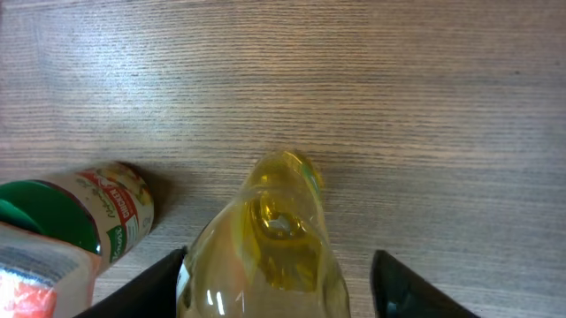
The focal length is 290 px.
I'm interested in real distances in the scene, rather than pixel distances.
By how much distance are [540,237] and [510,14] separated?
14.2 centimetres

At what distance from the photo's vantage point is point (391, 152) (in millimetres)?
185

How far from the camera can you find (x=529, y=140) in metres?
0.18

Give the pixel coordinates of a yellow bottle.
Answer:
[275,238]

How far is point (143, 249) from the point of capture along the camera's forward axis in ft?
0.69

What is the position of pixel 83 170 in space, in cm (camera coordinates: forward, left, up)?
(16.6, 11.5, -0.7)

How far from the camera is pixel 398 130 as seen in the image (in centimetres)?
18.3

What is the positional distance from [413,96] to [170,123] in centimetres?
15.9

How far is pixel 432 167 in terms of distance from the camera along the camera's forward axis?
0.18 meters

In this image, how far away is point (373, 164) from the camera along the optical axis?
18.8cm

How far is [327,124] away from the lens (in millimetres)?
185

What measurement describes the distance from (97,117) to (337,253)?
191mm

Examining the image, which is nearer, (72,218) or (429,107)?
(72,218)

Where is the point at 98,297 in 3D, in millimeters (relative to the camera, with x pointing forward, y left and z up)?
(222, 142, -109)

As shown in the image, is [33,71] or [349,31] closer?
[349,31]

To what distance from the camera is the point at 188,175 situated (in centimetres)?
19.9

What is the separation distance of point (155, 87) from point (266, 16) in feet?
0.28
